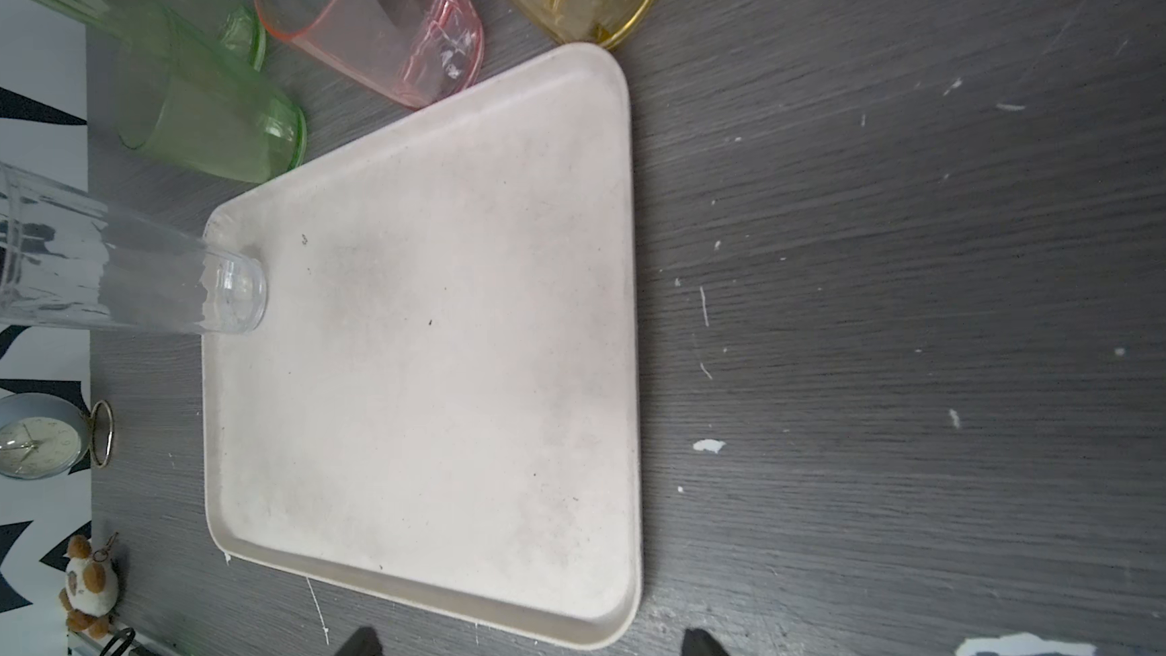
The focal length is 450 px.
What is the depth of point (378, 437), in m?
0.296
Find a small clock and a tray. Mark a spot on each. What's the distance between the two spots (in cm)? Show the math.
Small clock: at (33, 432), depth ~ 47.1 cm
Tray: at (423, 449), depth ~ 27.7 cm
Offset across the image ~ 45.8 cm
Depth offset = 47.1 - 27.7 = 19.4 cm
Total distance = sqrt(offset across the image**2 + depth offset**2) = sqrt(45.8**2 + 19.4**2) = 49.7 cm
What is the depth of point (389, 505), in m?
0.291
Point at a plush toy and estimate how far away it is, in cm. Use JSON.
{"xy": [87, 597], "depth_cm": 47.3}
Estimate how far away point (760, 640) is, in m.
0.187
